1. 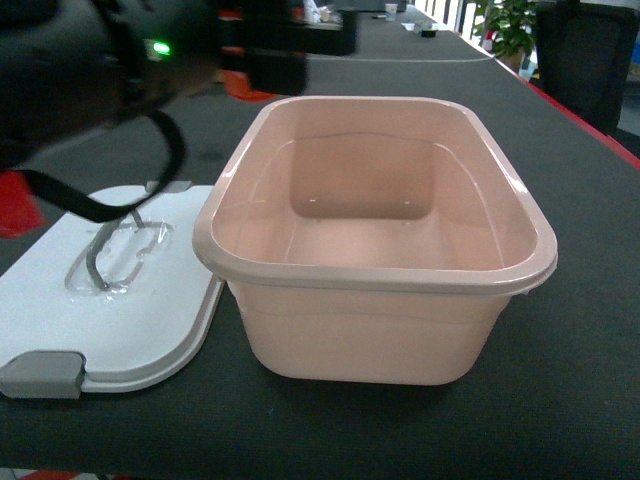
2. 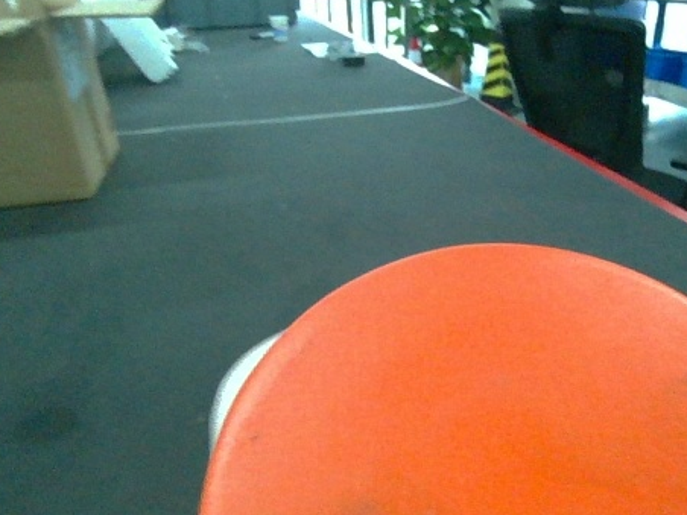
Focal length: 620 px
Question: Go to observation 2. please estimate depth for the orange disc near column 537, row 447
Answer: Approximately 6.5 cm

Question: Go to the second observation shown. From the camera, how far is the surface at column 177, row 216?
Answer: Approximately 87.4 cm

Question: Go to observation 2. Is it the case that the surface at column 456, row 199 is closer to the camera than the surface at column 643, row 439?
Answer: Nope

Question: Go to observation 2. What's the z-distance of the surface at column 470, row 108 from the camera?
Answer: Approximately 130.1 cm

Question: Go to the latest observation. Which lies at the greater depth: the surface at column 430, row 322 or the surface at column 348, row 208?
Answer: The surface at column 348, row 208

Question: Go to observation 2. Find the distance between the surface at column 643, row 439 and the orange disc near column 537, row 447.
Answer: Approximately 1.2 cm

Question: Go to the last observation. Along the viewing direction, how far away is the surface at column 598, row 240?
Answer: Approximately 73.9 cm

